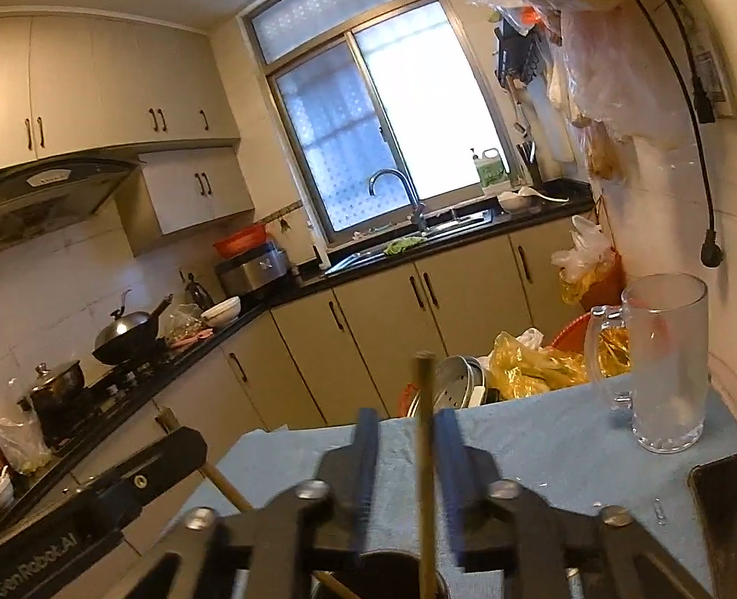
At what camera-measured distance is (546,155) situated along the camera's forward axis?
4.794ft

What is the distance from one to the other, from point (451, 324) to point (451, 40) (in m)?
1.509

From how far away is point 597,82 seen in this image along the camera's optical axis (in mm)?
386

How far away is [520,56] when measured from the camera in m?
1.087

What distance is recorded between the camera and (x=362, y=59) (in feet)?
5.832

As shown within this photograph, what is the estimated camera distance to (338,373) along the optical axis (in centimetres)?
170.4

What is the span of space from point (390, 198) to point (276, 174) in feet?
2.266

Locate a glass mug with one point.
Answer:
(664, 361)

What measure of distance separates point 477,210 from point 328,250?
33.09 inches

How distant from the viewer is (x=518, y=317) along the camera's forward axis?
52.32 inches

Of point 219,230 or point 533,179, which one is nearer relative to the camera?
point 533,179

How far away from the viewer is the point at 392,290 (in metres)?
1.463

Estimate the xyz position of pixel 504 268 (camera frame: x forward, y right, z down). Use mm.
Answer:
(1284, 488, -117)

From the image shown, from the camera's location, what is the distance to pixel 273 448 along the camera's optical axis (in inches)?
21.29

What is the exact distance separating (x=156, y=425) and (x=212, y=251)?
134.3 centimetres

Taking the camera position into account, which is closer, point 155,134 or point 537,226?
point 537,226

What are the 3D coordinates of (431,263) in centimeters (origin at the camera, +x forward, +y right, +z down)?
(137.3, 23.2, -13.5)

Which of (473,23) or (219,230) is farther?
(219,230)
